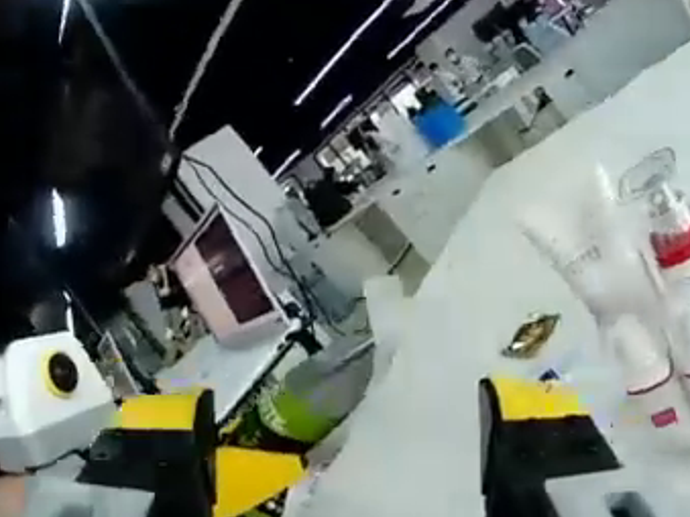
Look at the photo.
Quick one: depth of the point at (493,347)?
about 48.1 centimetres
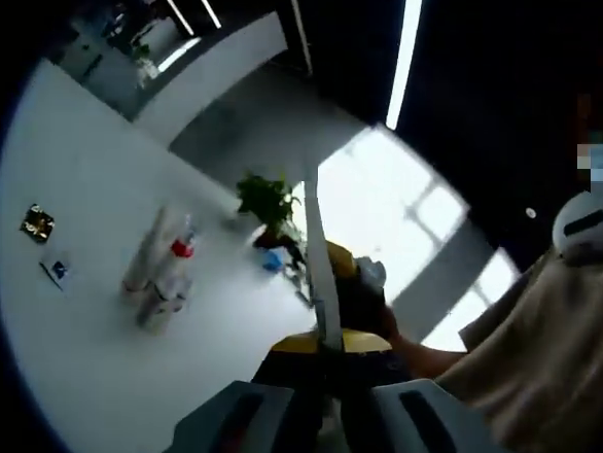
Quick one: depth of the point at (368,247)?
about 226.6 centimetres
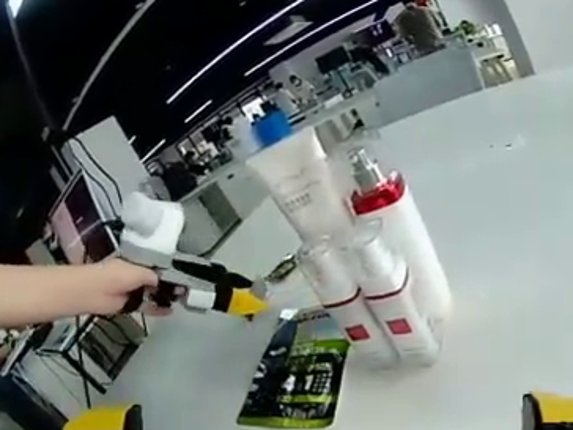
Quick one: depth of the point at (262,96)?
about 524.2 centimetres
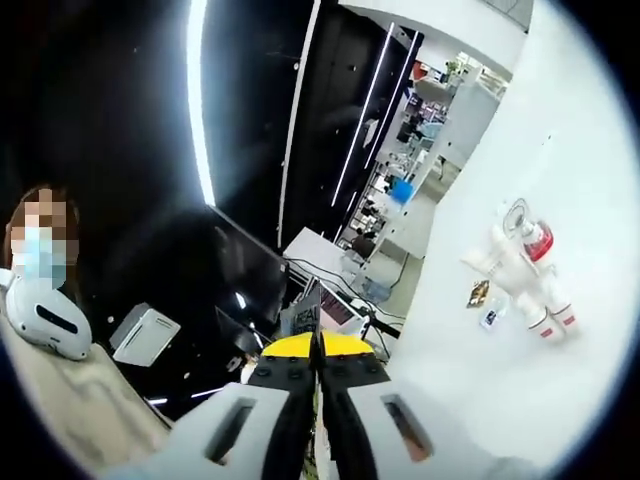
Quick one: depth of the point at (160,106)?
about 108.8 centimetres
